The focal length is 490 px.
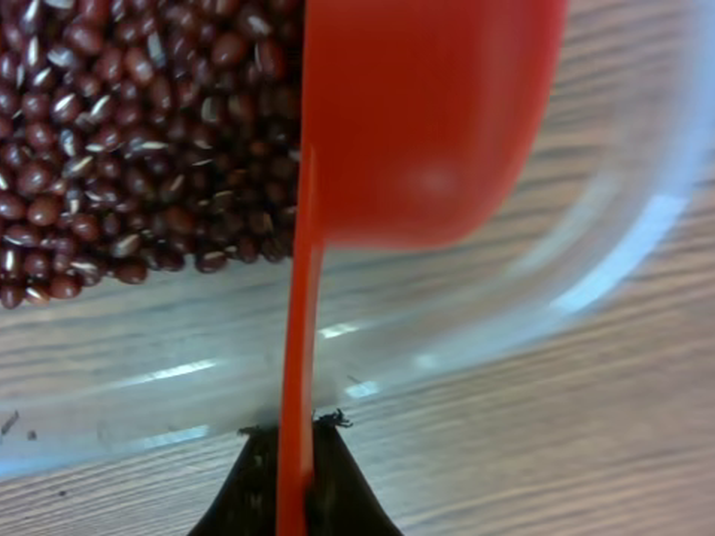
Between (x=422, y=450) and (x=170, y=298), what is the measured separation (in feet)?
0.40

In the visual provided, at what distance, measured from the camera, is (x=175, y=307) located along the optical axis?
0.15 m

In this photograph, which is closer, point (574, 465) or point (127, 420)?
point (127, 420)

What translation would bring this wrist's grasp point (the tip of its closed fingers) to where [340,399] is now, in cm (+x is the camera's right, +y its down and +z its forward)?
(0.3, 1.6, 9.0)

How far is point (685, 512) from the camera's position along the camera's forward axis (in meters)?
0.26

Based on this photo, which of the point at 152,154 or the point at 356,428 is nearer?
the point at 152,154

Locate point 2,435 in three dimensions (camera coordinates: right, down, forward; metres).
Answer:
(-0.129, 0.061, 0.162)

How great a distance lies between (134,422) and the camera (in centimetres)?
17.0

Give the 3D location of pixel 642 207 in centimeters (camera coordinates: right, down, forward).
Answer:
(9.5, -2.0, 17.2)

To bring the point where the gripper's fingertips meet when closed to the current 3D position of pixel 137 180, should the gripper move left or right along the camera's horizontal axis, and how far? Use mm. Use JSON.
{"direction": "left", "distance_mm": 40}

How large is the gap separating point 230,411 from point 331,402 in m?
0.04

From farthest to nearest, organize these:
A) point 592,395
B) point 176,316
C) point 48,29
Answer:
point 592,395, point 176,316, point 48,29

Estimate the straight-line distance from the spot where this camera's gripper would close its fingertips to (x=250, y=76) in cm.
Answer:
7.8

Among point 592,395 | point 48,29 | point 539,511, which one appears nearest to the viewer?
point 48,29

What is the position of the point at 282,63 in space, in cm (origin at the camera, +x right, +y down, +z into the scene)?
(-1.6, -4.4, 10.3)

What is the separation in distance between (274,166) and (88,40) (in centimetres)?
4.6

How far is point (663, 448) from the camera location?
0.23 meters

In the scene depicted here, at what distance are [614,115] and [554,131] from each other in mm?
19

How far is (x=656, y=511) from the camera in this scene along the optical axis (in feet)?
0.84

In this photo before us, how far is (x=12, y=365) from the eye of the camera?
0.493ft

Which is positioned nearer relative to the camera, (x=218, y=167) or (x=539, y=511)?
(x=218, y=167)

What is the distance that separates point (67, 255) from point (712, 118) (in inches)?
7.51

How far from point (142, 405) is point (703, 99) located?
0.21 metres

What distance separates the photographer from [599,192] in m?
0.17

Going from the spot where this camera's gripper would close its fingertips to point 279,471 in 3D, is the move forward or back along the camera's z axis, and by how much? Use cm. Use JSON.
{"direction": "back", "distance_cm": 2.6}

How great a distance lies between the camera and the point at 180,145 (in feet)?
0.35

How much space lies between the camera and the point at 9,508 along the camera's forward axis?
0.18 metres
